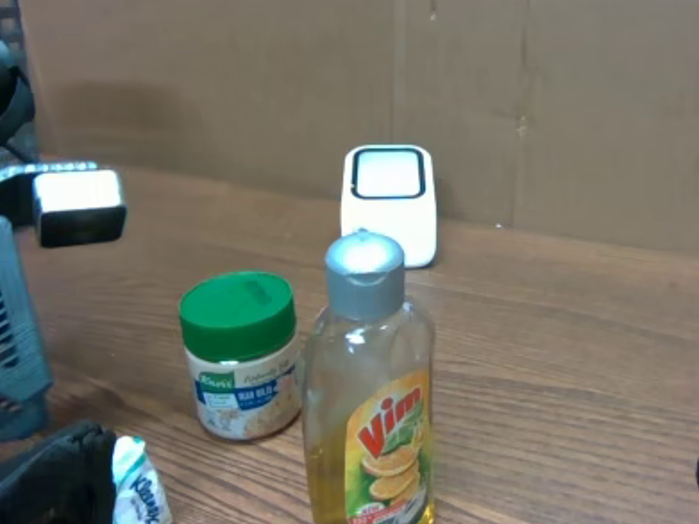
the surface at 403,4 depth from viewpoint ... 0.598 meters
estimated depth of the surface at 134,254 ... 0.623 meters
the surface at 522,118 depth (from camera) ... 0.582 meters
est. distance the surface at 134,254 to the surface at 522,118 ... 0.423 meters
lens-to-surface at 442,181 distance ... 0.659 meters
estimated depth of the surface at 463,172 ... 0.641 meters
